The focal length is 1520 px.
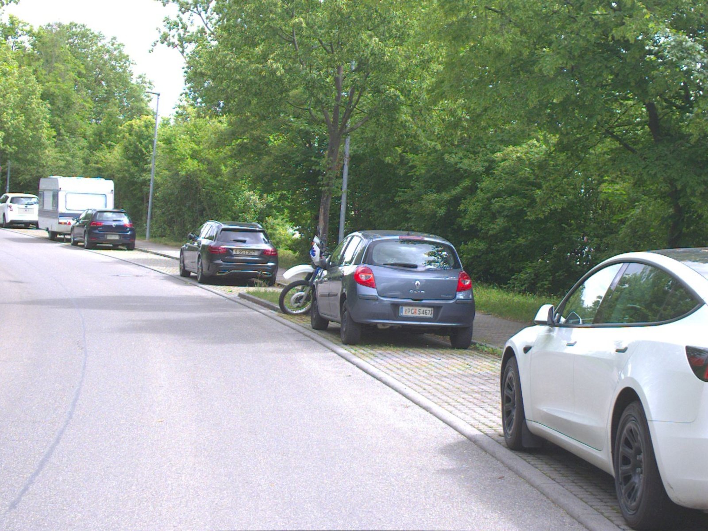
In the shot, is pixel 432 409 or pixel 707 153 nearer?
pixel 432 409

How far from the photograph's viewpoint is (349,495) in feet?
29.3

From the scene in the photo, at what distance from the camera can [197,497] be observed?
8.88 m

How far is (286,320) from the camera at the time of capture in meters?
23.7

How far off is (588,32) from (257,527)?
1375cm

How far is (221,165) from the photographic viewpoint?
5607 cm

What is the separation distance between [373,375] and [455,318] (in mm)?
3218

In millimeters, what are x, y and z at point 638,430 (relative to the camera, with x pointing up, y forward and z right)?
(-860, 7959, 1486)

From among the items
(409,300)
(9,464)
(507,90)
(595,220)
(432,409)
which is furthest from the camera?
(595,220)

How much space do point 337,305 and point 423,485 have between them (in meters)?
11.8

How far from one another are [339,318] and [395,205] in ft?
60.1

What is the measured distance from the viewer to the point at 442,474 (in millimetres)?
9809

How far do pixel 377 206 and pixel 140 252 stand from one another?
31.9 ft

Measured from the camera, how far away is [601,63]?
65.6 ft

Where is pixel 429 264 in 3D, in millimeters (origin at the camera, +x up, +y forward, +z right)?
(12, 19202, 957)

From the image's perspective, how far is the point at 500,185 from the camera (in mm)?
33190

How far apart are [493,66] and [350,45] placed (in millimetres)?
6141

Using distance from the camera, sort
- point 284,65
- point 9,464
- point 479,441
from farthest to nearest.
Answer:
point 284,65 > point 479,441 > point 9,464

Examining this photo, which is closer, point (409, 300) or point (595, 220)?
point (409, 300)

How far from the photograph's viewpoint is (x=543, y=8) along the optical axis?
2062 centimetres

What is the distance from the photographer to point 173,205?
62634 mm

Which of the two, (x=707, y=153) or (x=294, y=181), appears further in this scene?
(x=294, y=181)

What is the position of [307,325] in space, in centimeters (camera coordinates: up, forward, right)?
(-88, 2248, -69)
